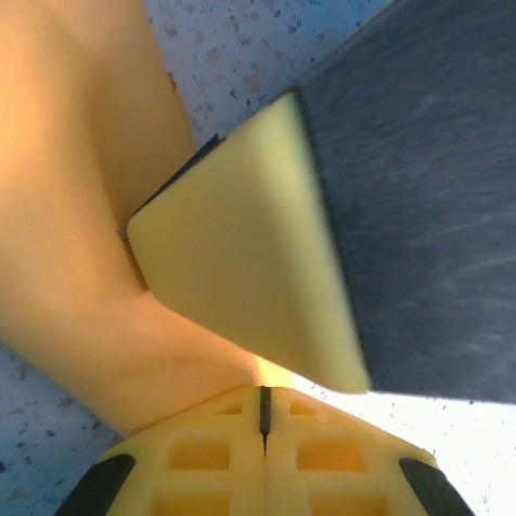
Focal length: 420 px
Fingertips: closer than 30 millimeters to the paper at column 34, row 183?
No.
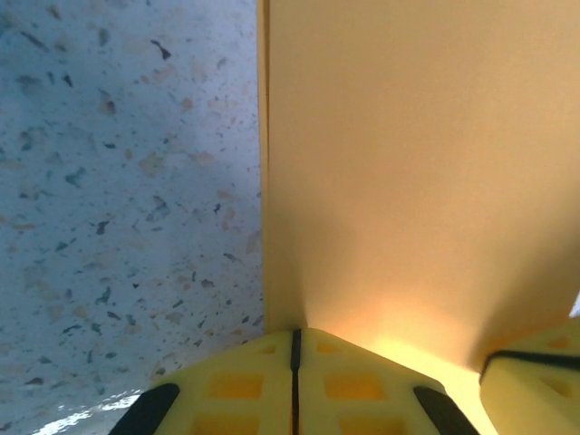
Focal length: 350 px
Fingertips: closer than 100 millimeters to the paper at column 408, row 163?
Yes.
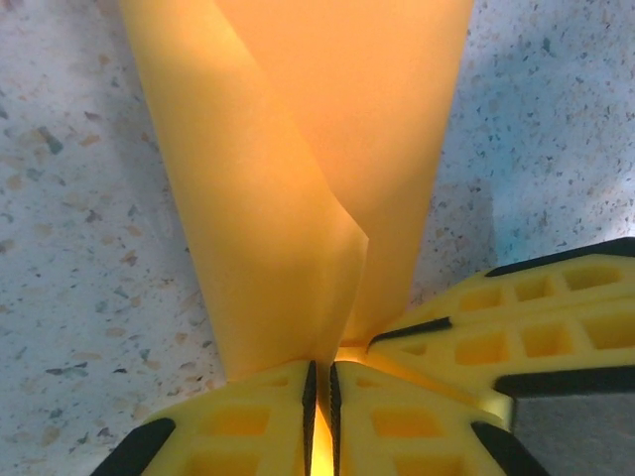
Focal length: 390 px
Fingertips: closer than 30 millimeters to the orange paper at column 327, row 149?
No.
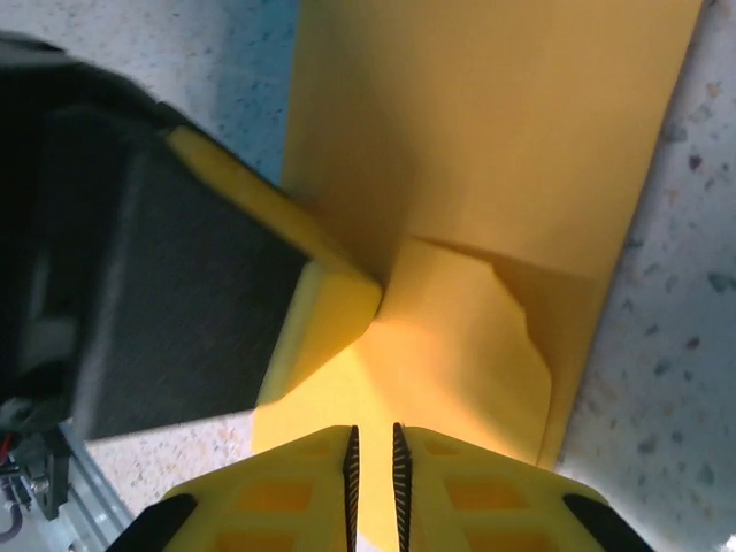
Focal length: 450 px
Fingertips: closer than 49 millimeters to the paper at column 495, row 150?
No.
